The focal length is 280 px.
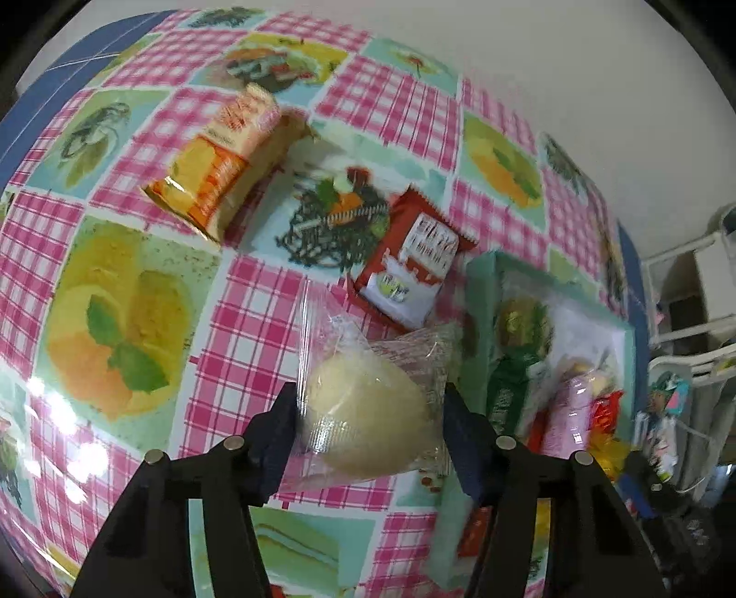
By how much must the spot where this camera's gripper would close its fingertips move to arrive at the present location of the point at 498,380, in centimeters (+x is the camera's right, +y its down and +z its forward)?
(7.0, -0.1, 0.6)

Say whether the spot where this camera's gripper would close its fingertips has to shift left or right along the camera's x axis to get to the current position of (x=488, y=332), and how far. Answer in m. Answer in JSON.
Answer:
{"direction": "right", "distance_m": 0.068}

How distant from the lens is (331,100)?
6.92 inches

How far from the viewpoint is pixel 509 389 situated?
0.131 metres

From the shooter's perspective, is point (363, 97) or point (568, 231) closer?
point (363, 97)

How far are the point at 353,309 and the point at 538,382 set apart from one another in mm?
112

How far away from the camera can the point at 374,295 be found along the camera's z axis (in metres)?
0.135

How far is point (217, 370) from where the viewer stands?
12.6 cm

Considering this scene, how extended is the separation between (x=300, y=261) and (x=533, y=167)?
0.945 feet

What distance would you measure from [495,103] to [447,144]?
16.4cm

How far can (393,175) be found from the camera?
0.184m

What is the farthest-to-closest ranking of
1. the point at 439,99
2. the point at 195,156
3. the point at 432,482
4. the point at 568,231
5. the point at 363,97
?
1. the point at 568,231
2. the point at 439,99
3. the point at 363,97
4. the point at 432,482
5. the point at 195,156

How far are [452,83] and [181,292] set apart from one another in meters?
0.342

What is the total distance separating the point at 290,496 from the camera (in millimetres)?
125

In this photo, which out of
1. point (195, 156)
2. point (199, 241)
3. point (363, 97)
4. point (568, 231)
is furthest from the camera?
point (568, 231)

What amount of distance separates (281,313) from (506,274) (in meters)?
0.151

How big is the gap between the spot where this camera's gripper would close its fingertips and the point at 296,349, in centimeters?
4.2

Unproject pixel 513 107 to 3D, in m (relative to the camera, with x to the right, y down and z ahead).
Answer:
(0.207, -0.295, 0.278)

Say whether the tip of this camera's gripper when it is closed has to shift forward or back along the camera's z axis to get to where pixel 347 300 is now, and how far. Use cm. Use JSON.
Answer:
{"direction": "forward", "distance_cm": 2.5}

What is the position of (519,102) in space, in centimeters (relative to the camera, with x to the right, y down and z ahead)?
(21.4, -30.0, 26.8)

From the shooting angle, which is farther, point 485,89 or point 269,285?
point 485,89

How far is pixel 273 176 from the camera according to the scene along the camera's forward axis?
154mm

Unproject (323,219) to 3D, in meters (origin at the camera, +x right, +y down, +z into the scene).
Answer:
(-0.026, -0.058, 0.160)

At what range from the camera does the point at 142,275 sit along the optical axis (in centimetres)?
11.7

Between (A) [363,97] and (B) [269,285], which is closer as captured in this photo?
(B) [269,285]

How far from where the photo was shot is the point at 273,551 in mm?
111

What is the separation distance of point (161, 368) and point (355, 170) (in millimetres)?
169
